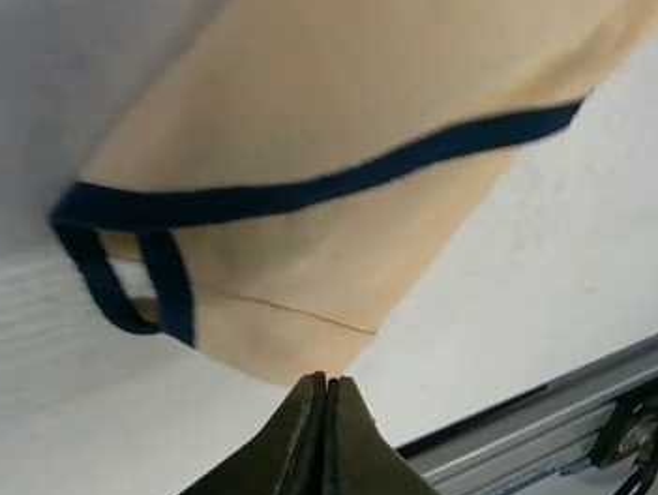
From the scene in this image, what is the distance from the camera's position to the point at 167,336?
0.186m

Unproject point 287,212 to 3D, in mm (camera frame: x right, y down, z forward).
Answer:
(-10, -8, 177)

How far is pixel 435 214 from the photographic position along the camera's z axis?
0.203 meters

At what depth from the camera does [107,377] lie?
7.31 inches

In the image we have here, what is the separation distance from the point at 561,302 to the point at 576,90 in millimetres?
103

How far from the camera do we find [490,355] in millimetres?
277

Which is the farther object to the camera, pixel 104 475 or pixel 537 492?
pixel 537 492

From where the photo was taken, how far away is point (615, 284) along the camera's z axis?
290mm

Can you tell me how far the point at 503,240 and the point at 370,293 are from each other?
1.96 inches

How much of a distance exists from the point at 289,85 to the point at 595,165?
0.117 meters

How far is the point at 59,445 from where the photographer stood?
0.633 feet

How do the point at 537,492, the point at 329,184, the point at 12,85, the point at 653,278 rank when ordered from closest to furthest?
1. the point at 12,85
2. the point at 329,184
3. the point at 653,278
4. the point at 537,492

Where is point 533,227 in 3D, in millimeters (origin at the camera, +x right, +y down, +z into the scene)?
(65, -6, 235)

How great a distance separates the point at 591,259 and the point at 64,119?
19.6 centimetres

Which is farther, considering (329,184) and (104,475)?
(104,475)

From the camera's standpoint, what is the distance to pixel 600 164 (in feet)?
0.754

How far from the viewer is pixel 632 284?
29.8 centimetres

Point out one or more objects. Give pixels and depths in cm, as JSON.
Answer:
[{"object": "cloth", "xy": [398, 51], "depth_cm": 16.4}]
